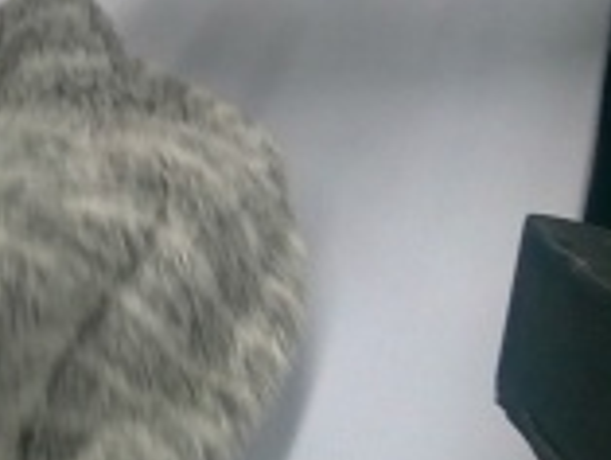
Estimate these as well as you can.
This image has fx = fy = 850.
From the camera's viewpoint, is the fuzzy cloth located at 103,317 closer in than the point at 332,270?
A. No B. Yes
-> B
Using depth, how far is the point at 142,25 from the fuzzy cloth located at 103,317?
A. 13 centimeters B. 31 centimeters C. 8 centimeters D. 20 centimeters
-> A
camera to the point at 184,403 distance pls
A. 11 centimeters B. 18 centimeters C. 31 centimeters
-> B
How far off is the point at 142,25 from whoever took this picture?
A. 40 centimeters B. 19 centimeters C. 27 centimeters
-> C
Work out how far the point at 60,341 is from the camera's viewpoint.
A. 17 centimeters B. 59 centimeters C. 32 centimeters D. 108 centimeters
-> A
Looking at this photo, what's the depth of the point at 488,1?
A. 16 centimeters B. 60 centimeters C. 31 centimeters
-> C
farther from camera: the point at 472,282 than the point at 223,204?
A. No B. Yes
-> B
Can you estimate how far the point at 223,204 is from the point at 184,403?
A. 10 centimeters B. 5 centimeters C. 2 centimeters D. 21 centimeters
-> B
